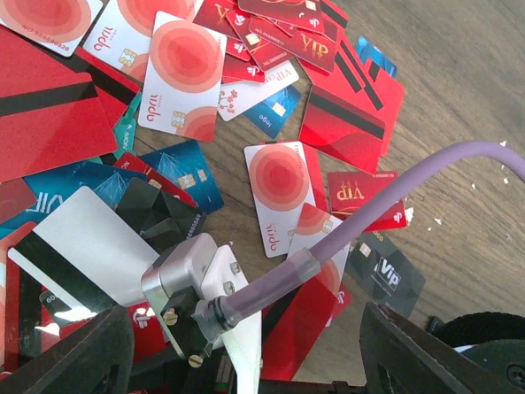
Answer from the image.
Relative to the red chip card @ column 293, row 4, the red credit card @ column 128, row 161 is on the left in the image.
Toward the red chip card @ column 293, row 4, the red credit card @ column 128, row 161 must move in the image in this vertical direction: up.
